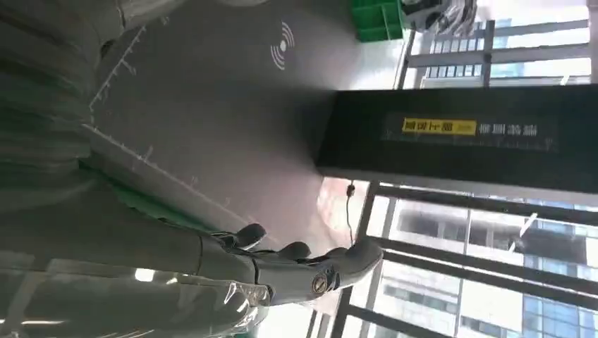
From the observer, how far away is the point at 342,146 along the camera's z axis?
0.47 metres

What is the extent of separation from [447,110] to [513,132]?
3.29 inches

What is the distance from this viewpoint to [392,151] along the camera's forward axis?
43.0 cm

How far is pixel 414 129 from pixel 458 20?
0.21 m

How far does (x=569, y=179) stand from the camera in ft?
1.07

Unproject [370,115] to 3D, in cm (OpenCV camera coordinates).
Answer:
(10.8, -8.5, 46.4)

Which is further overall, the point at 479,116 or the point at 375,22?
the point at 375,22

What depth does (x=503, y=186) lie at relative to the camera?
353mm

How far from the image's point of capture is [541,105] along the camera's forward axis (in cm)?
36.8

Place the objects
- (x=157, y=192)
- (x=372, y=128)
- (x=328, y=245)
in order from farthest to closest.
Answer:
(x=328, y=245) > (x=372, y=128) > (x=157, y=192)

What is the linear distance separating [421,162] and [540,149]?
0.427 ft

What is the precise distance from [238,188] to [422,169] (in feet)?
0.80

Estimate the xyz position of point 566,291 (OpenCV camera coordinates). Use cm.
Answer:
(178.7, 80.5, 202.1)

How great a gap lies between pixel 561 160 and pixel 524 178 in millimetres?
41

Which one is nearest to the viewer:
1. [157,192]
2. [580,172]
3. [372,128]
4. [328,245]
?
[157,192]

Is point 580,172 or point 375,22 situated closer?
point 580,172

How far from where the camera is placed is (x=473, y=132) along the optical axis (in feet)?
1.28

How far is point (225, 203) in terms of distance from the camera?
0.30 meters

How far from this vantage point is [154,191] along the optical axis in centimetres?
23.4

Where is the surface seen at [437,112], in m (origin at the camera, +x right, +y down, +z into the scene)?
(0.191, -0.082, 0.420)

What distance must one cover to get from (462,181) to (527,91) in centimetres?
14.4

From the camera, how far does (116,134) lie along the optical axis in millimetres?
196

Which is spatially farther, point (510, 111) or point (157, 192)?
point (510, 111)
